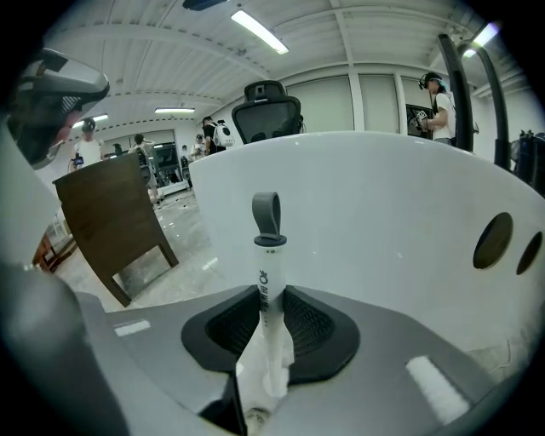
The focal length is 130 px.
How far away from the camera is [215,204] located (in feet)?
1.01

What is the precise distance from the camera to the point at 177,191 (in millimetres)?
4214

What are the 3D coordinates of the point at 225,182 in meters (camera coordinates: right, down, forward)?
(-0.102, -0.079, 0.259)

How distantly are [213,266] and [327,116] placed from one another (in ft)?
11.41

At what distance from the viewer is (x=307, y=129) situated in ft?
8.79

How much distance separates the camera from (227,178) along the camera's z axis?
0.25m

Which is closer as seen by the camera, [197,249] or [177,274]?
[177,274]

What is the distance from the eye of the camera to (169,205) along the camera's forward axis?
2.42 m

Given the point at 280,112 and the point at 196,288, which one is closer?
the point at 196,288

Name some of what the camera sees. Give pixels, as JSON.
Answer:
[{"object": "bathtub", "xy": [384, 213]}]

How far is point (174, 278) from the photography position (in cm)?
61.7

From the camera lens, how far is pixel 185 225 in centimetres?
133.8

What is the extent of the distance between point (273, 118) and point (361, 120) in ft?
8.35

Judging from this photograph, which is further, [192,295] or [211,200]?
[192,295]

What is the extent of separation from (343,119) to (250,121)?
8.727 ft

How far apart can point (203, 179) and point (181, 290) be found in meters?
0.61

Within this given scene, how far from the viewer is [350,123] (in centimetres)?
216.6

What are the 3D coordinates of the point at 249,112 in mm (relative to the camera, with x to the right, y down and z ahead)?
(-175, -769, 762)
